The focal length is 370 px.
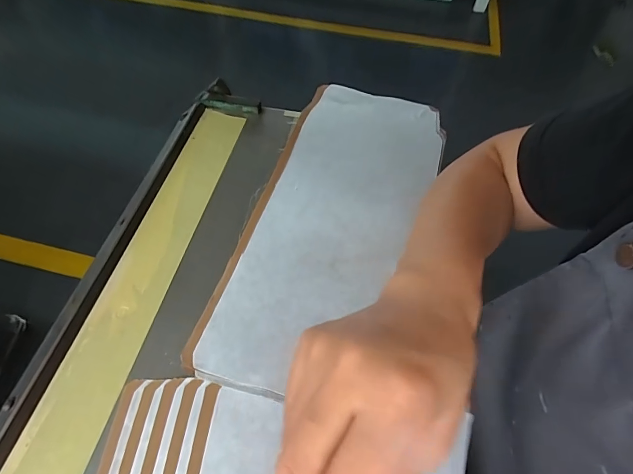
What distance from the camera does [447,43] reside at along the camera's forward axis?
2.05 m

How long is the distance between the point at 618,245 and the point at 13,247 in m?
1.66

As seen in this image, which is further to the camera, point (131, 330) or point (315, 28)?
point (315, 28)

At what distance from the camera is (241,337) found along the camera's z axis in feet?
1.07

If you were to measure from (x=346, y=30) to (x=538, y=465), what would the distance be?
2.22 meters

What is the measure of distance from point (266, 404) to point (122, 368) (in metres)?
0.13

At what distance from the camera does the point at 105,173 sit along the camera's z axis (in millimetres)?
1661

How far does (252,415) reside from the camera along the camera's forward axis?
293mm

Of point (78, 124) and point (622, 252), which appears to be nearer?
point (622, 252)

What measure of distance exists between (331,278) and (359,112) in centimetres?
26.1

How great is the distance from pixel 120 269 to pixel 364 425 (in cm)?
31.7

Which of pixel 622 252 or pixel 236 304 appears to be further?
pixel 236 304

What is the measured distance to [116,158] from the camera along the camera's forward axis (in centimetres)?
173.2

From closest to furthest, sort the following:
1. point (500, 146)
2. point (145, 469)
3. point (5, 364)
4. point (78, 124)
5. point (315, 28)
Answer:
point (145, 469) → point (500, 146) → point (5, 364) → point (78, 124) → point (315, 28)

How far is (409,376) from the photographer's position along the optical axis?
13.9 cm

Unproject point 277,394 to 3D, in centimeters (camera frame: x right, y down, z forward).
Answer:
(-3.0, 12.4, 29.3)

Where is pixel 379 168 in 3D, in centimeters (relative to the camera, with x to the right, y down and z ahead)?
(7.8, -8.4, 46.1)

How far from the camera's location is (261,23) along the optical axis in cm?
220.6

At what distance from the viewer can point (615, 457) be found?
187mm

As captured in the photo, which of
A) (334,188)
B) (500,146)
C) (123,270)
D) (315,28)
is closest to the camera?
(500,146)

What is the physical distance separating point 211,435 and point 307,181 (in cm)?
27.3

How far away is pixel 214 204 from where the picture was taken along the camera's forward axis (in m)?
0.45

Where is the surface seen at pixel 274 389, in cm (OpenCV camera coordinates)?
(-3.3, 12.1, 29.5)
